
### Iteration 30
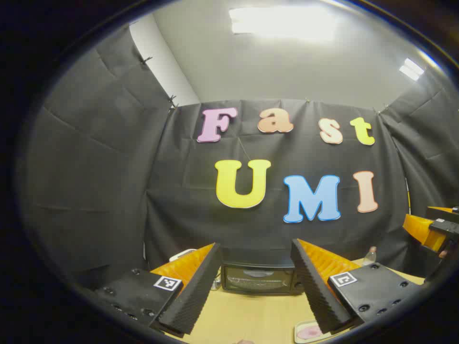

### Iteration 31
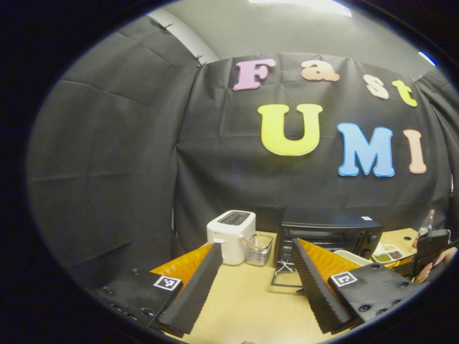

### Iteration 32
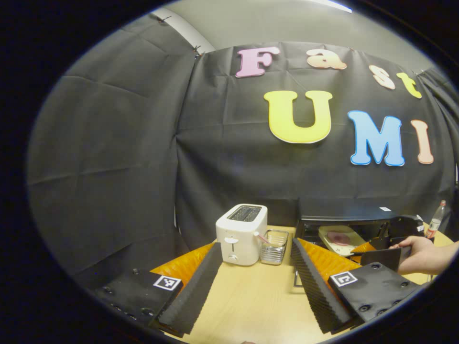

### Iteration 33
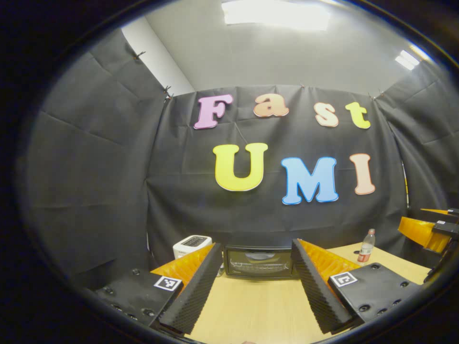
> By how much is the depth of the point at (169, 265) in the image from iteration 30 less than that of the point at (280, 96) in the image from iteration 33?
94.2 cm
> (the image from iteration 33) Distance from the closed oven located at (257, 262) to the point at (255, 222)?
approximately 36.8 cm
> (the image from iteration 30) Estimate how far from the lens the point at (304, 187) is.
approximately 85.4 cm
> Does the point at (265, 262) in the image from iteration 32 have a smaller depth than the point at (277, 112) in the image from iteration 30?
yes
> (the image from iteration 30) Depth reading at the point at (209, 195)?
approximately 96.9 cm
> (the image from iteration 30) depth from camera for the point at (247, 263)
approximately 54.0 cm
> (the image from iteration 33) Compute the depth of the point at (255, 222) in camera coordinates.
approximately 87.6 cm
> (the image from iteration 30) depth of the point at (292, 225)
approximately 79.7 cm
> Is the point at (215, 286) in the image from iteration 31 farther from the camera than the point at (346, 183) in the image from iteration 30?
no
